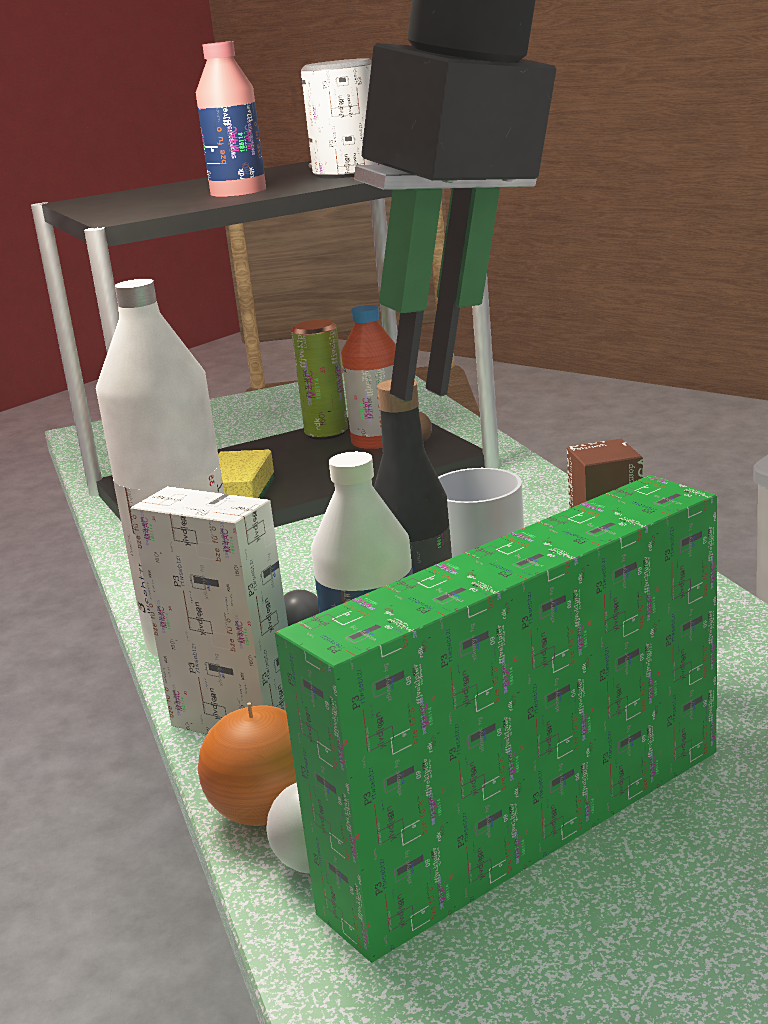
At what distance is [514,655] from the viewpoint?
724 millimetres

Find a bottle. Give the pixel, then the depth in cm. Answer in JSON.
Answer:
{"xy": [229, 124], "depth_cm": 123.3}

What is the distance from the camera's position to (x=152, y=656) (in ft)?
3.56

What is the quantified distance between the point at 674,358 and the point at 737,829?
3.06m

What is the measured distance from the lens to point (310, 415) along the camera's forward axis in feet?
4.93

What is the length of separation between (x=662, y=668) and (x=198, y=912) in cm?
116.5

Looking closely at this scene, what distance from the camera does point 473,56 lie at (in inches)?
19.57

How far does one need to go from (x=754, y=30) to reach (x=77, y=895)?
8.665 feet

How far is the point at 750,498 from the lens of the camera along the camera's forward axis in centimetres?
294.2

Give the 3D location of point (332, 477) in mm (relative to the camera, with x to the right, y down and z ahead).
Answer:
(-35, -24, 877)

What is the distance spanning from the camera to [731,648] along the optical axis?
3.288 feet

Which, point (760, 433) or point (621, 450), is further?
point (760, 433)

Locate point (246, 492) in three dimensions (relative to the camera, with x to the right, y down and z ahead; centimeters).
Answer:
(-14.2, -2.0, 132.0)

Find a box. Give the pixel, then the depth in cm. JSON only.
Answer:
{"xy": [212, 601], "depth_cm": 90.1}

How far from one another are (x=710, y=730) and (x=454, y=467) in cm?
59.0

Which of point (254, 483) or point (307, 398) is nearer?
point (254, 483)

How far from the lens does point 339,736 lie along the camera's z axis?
663 mm

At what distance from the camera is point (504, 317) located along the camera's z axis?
13.450 feet
